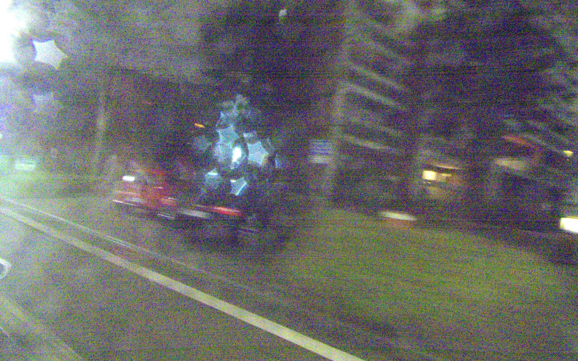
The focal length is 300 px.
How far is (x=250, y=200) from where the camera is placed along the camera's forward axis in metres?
6.21

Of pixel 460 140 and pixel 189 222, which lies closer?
pixel 189 222

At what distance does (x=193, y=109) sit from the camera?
17287 mm

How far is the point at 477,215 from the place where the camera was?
15.3 m

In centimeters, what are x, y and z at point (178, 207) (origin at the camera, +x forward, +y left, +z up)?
(631, 237, -38)

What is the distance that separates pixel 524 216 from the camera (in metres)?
14.5

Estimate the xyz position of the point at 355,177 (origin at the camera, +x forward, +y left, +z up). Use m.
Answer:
(14.00, -3.09, 0.51)

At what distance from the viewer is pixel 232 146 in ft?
55.8

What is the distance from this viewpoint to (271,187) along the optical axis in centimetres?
1802

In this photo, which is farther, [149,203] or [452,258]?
[149,203]

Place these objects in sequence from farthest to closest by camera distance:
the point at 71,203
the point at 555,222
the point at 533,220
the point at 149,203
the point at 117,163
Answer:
the point at 117,163
the point at 555,222
the point at 533,220
the point at 71,203
the point at 149,203

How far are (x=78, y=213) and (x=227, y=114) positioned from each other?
8789 millimetres

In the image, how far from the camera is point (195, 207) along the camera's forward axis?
244 inches

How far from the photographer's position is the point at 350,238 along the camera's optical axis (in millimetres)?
4919

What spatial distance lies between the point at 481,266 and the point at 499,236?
5704 millimetres

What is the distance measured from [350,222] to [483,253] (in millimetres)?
2378

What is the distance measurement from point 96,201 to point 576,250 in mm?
16595

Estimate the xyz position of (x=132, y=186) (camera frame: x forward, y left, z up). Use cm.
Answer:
(907, 482, 7)

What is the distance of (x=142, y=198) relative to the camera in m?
9.08

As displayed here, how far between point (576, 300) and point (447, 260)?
3.32m

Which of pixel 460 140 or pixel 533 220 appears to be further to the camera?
pixel 460 140

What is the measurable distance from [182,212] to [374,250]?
3862 mm

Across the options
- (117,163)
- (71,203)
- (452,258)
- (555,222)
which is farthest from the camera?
(117,163)
